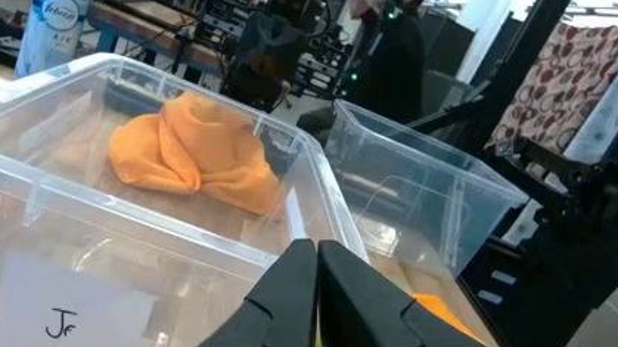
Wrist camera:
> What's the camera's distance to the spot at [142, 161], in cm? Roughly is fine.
36cm, roughly.
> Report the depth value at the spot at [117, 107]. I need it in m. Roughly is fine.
About 0.38m.
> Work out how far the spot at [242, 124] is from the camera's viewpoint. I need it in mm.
The camera is 396mm from the spot at [242, 124].
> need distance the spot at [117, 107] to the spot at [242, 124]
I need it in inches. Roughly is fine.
~4in
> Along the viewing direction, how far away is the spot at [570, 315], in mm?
About 907mm from the camera.
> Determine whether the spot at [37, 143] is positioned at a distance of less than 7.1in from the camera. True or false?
false
